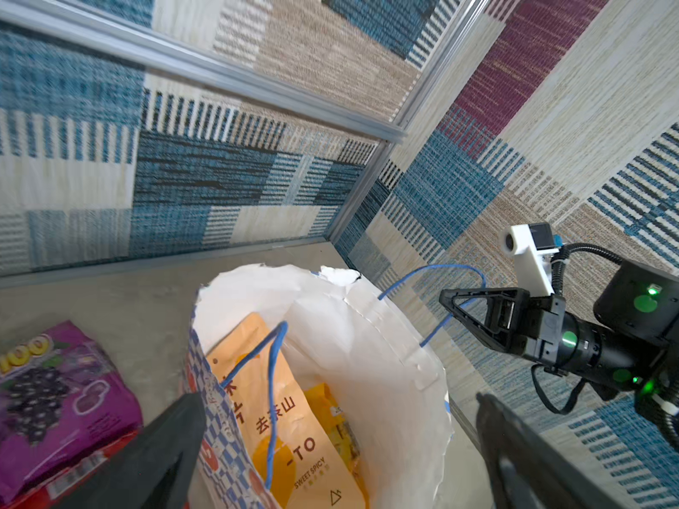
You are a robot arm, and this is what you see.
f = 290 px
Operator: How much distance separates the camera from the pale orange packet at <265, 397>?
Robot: 32.3 cm
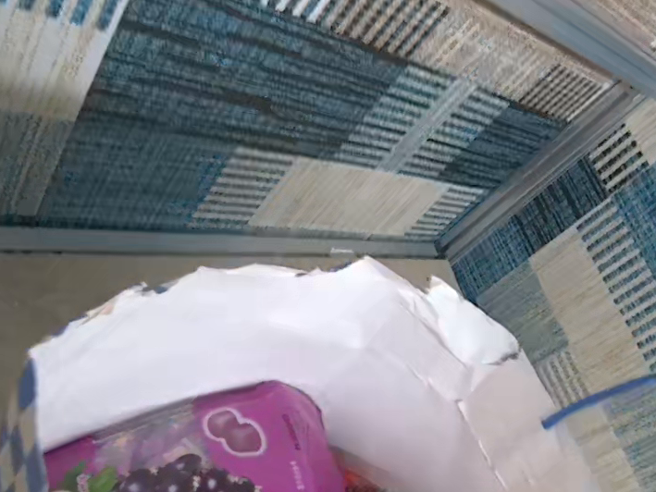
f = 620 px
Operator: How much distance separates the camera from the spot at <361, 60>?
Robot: 57.4 cm
